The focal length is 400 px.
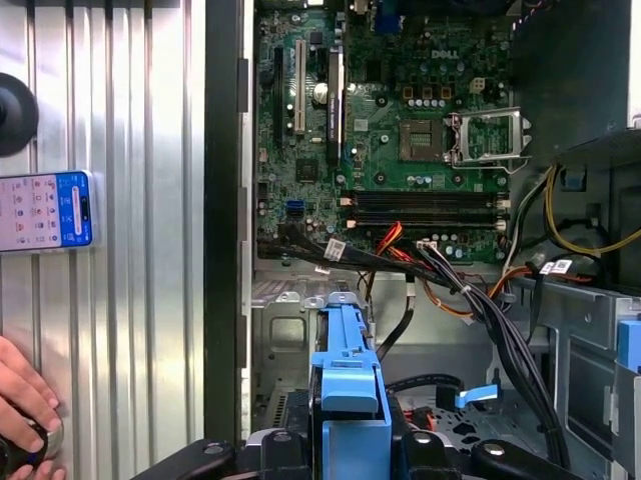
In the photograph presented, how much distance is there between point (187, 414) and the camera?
0.407 metres

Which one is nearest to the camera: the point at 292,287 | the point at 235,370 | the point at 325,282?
the point at 235,370

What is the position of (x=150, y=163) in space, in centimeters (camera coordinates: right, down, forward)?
(-17.0, -8.2, 40.0)

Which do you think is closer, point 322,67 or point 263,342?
point 322,67

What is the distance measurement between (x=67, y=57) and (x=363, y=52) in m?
0.298

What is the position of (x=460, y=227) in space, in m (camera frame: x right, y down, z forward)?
(0.136, -0.016, 0.381)

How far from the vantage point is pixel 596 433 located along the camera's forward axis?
10.15 inches

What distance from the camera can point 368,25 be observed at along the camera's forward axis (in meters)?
0.380

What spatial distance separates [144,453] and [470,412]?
0.335 metres

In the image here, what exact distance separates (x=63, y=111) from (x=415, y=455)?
45.3 centimetres

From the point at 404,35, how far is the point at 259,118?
16.0cm

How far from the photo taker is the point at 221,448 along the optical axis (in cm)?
10.5

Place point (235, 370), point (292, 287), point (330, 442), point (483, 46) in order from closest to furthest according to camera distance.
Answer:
point (330, 442), point (235, 370), point (292, 287), point (483, 46)

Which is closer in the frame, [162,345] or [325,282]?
[325,282]

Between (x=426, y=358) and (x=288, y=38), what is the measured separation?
34.6 centimetres

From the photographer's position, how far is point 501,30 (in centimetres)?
38.0

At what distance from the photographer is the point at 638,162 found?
35.5cm

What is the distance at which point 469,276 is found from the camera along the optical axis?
38.3 centimetres

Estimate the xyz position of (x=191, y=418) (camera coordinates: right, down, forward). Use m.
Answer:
(-0.131, 0.180, 0.407)

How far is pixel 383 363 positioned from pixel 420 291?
0.083 metres

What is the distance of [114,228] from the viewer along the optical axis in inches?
15.83

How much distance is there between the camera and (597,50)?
0.897 ft

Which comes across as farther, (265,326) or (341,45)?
(265,326)
